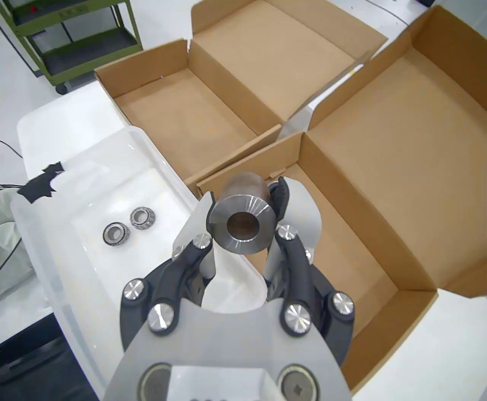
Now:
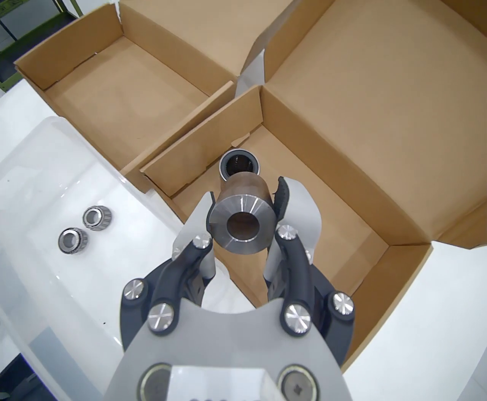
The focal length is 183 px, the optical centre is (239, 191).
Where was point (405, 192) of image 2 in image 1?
[418, 242]
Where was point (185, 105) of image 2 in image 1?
[232, 135]
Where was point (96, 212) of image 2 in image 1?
[143, 212]
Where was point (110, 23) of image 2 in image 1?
[179, 55]
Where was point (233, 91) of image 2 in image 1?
[278, 133]
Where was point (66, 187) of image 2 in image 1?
[117, 186]
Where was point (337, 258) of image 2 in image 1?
[350, 293]
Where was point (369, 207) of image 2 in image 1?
[385, 250]
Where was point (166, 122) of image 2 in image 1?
[215, 147]
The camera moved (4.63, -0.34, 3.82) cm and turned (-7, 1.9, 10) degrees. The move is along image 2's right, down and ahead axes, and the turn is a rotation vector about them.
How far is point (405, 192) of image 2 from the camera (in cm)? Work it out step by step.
In image 1: (418, 242)
Lens distortion: too large to triangulate
Estimated depth ~ 20.7 cm
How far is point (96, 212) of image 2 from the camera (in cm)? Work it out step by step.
In image 1: (143, 212)
Lens distortion: too large to triangulate
Estimated depth ~ 26.5 cm
